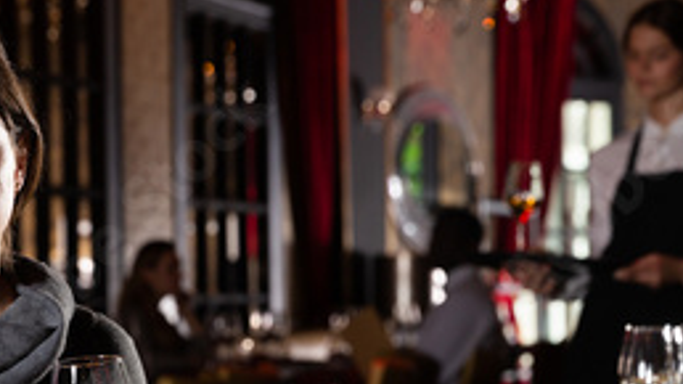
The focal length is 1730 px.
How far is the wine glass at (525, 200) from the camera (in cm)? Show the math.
Endpoints: (525, 161), (525, 251)
Actual size ≈ 26.6 cm
Apparent size = 251 - 161 = 90 px
Distance from the camera = focal length * actual size / apparent size = 1730 * 26.6 / 90 = 511.3 cm
